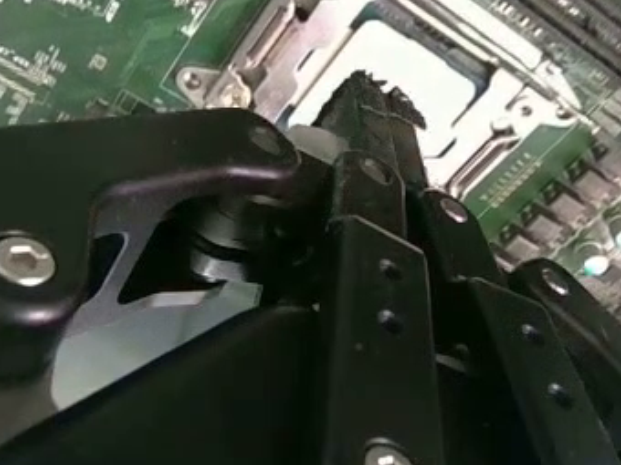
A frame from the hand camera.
how far away is pixel 382,239 from the camera in this shot
Tell me briefly. Roughly 9.8 cm from the viewpoint.
Is it the cover at 287,28 or pixel 63,163 that's farther from the camera? Tell me briefly. The cover at 287,28 is deeper.
For the log: distance between the cover at 287,28 and pixel 210,0? Tell me briefly. 2.3 cm or so.
what's the real distance pixel 389,356 to pixel 252,239
Tell me briefly. Approximately 3.8 cm.
Pixel 210,0 vs pixel 389,356: is the first one farther from the camera? Reply YES or NO. YES
Estimate how far pixel 382,239 lies from pixel 357,192 in the physical scene. Tell me briefly. Looks like 1.6 cm.
